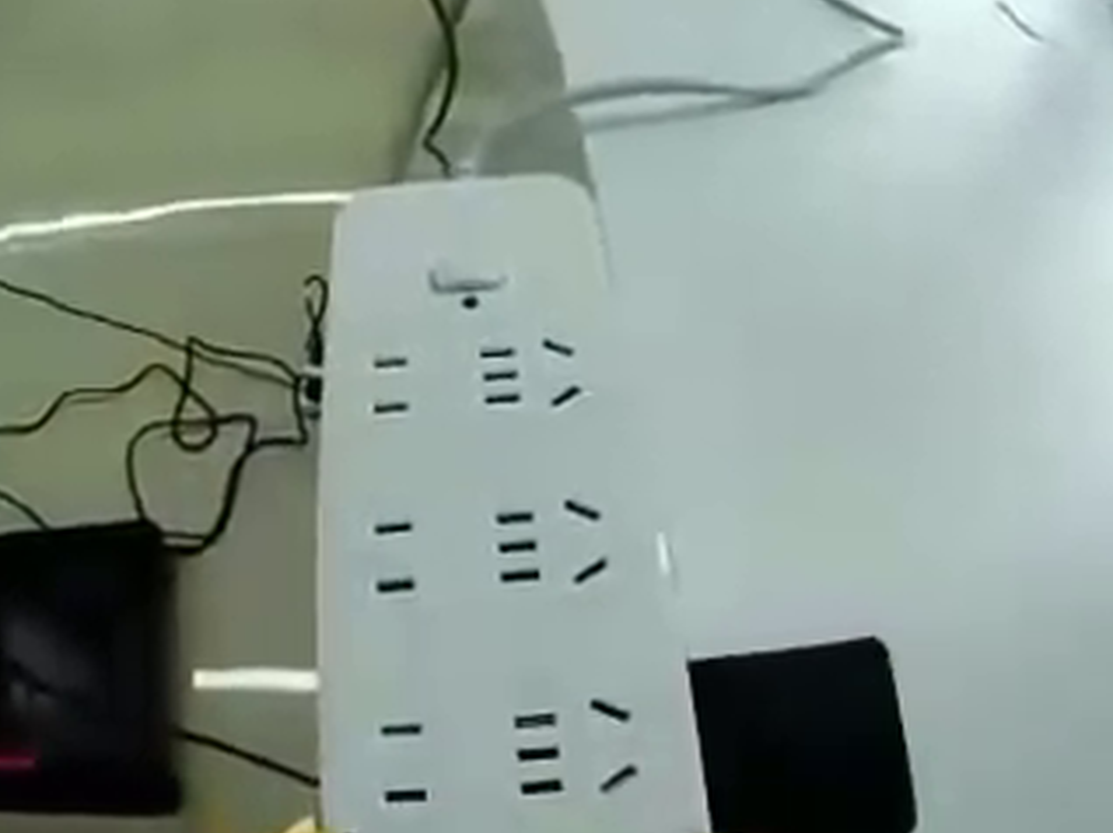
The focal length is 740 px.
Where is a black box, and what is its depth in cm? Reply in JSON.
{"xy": [26, 670], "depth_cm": 75.9}
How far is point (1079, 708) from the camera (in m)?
0.162
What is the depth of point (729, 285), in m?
0.208
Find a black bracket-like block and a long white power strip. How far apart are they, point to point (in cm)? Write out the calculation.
Black bracket-like block: pixel (803, 747), depth: about 14.6 cm
Long white power strip: pixel (505, 645), depth: about 13.9 cm
Offset across the image: about 7.0 cm
Depth offset = 14.6 - 13.9 = 0.7 cm
Straight-line distance = sqrt(offset across the image^2 + depth offset^2) = sqrt(7.0^2 + 0.7^2) = 7.0 cm
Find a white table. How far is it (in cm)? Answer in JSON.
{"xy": [1051, 369], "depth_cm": 22.0}
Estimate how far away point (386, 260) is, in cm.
18.2
